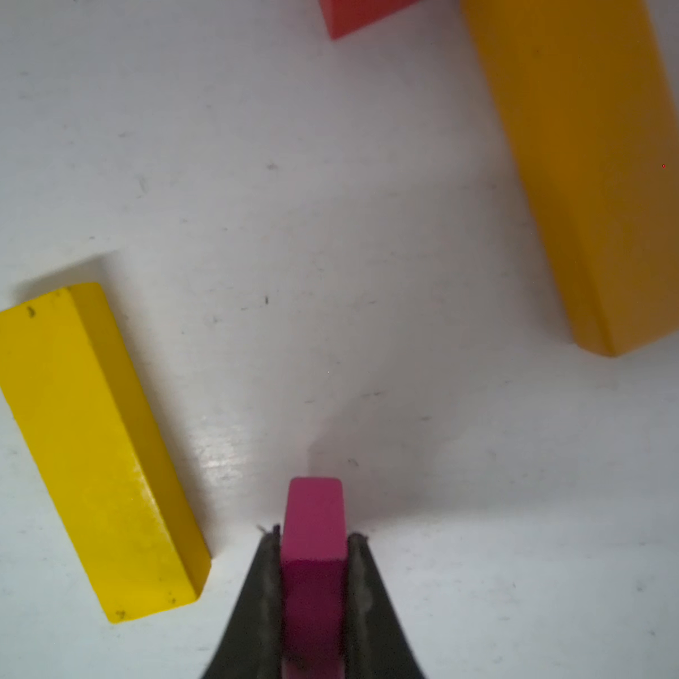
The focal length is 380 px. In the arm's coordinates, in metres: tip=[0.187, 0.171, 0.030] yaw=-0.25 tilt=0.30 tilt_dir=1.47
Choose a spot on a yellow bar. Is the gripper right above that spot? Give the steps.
Yellow bar: pixel (51, 343)
Where the gripper would land: (326, 558)
Error right in the picture ≈ -0.071 m
Error up in the picture ≈ 0.049 m
Picture right, in the arm's axes = (cos(yaw), sin(yaw)) = (cos(-0.25), sin(-0.25)) = (0.969, -0.247)
Picture up, in the arm's axes = (-sin(yaw), cos(yaw)) = (0.247, 0.969)
Move = error right · picture right + error up · picture up = -0.071 · (0.969, -0.247) + 0.049 · (0.247, 0.969) = (-0.057, 0.065) m
Goal = tip + move = (0.187, 0.171) + (-0.057, 0.065) = (0.130, 0.236) m
Length of the move = √((-0.057)² + 0.065²) = 0.086 m
Lined up (within 0.02 m)? 0.086 ≥ 0.02, so no
